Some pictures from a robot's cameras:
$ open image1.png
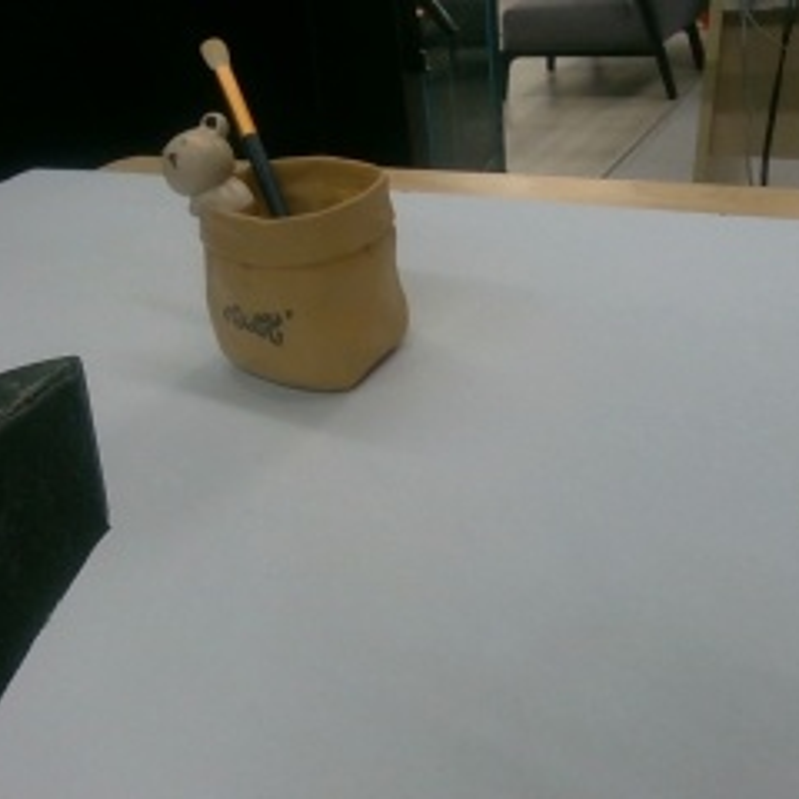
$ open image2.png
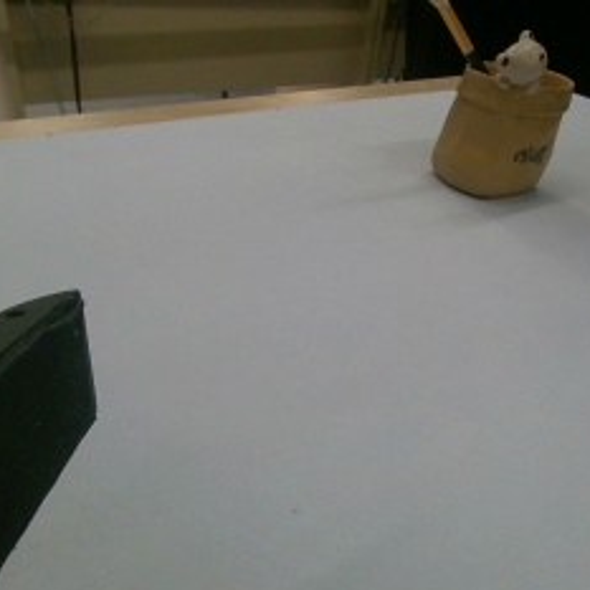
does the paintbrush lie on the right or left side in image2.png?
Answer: right
